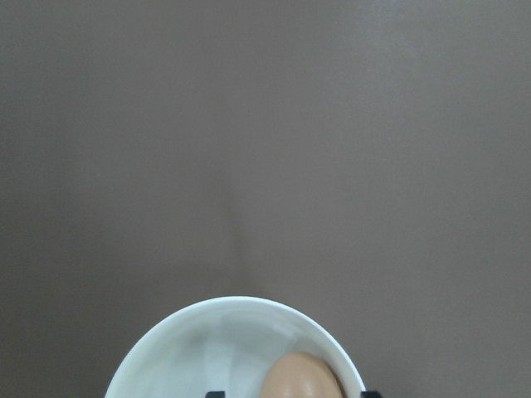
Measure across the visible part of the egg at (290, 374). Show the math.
Physical size ≈ 3.3 cm
Opposite edges: (266, 374), (334, 374)
Size in the image = 334 − 266 = 68 px
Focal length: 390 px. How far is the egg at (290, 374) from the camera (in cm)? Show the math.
Distance from the camera = focal length × physical size ÷ size in the image = 390 × 3.3 ÷ 68 = 18.9 cm
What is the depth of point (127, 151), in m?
0.23
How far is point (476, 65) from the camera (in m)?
0.25
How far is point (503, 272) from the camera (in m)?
0.23
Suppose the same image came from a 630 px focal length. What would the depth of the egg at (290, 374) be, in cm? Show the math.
Distance from the camera = focal length × physical size ÷ size in the image = 630 × 3.3 ÷ 68 = 30.6 cm
